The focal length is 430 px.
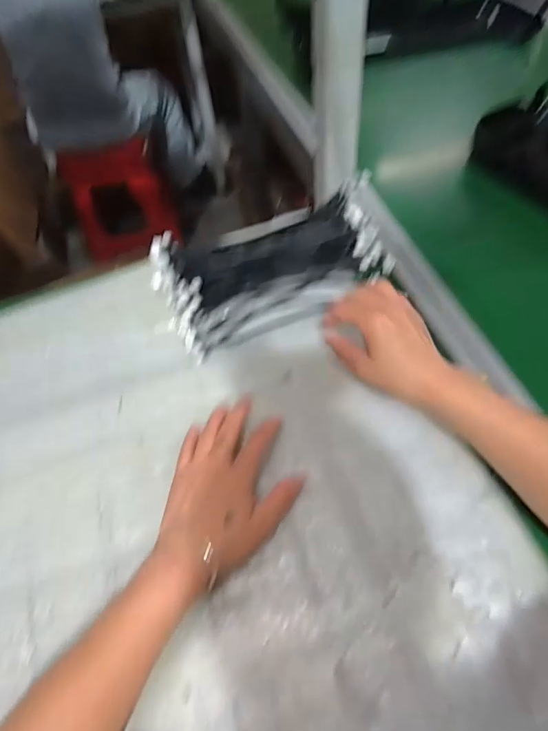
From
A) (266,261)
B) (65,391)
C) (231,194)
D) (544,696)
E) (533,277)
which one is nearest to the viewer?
(544,696)

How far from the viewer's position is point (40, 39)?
46.07 inches

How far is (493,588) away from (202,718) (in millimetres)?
233

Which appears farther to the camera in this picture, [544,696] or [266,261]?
[266,261]

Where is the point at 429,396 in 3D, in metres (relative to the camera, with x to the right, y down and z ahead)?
(0.133, 0.026, 0.366)

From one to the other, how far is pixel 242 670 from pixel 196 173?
6.607ft

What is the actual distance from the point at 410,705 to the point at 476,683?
0.159 ft

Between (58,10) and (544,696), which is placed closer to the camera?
(544,696)

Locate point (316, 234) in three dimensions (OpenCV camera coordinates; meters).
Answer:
(0.052, -0.162, 0.533)

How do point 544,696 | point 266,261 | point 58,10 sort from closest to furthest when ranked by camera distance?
point 544,696, point 266,261, point 58,10

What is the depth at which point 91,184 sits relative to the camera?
1.47 metres

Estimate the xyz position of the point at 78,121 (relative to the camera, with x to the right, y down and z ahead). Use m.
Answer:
(-0.604, -0.752, 1.326)

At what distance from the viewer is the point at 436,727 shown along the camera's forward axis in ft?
0.94

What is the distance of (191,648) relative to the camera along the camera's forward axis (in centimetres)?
32.6

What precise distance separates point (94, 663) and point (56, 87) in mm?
1497

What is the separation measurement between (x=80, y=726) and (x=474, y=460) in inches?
13.35

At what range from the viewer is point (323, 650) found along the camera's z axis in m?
0.32

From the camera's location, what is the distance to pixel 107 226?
1.55 meters

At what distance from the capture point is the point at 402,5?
3.449 ft

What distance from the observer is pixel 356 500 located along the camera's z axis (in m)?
0.38

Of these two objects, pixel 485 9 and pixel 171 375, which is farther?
pixel 485 9

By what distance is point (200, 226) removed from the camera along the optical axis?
6.667 feet

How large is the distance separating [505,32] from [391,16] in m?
0.30
